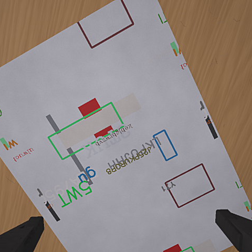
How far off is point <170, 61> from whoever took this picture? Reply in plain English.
I'd say 20.5 centimeters.
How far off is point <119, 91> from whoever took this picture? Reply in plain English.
I'd say 20.7 centimeters.
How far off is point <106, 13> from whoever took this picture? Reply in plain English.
I'd say 19.2 centimeters.
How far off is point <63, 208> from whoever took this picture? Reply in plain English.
I'd say 22.8 centimeters.
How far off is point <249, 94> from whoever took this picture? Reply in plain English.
I'd say 21.8 centimeters.
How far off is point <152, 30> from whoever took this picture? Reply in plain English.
I'd say 19.8 centimeters.
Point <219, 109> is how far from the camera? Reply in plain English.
Approximately 21.9 centimeters.
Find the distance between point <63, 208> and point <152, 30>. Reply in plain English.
I'd say 20.6 centimeters.
